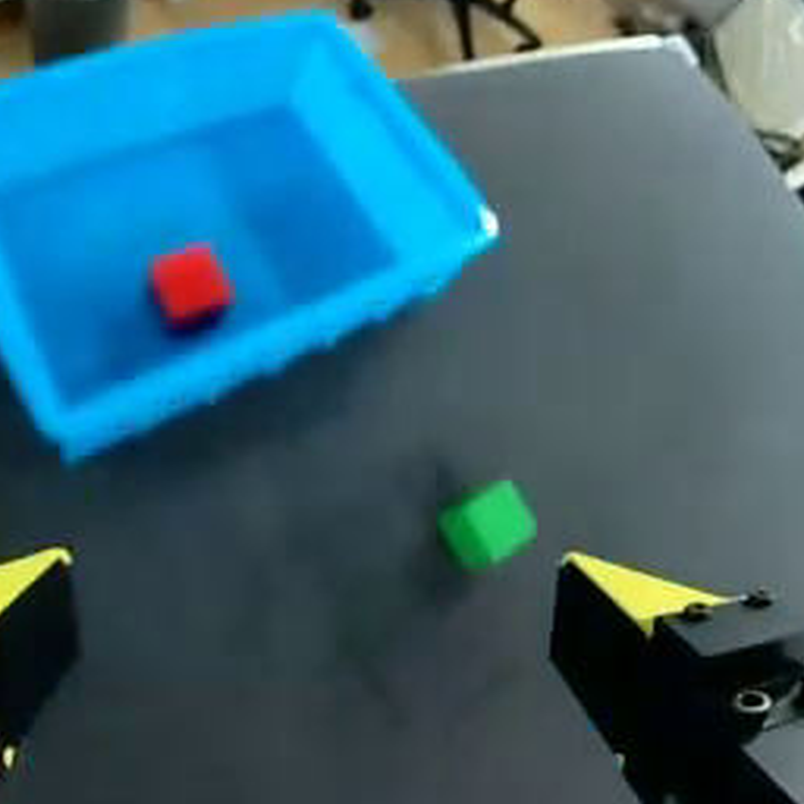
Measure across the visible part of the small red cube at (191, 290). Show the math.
Real span ≈ 3.6 cm
Opposite edges: (176, 251), (205, 324)
Apparent span = √((205 - 176)² + (324 - 251)²) = 79 px
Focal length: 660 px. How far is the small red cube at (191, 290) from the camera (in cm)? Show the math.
Depth = focal length · real span / apparent span = 660 · 3.6 / 79 = 30.1 cm
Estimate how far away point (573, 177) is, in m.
0.468
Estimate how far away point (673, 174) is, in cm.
52.0
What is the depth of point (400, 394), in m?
0.341
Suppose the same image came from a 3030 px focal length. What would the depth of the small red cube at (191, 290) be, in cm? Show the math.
Depth = focal length · real span / apparent span = 3030 · 3.6 / 79 = 138.1 cm
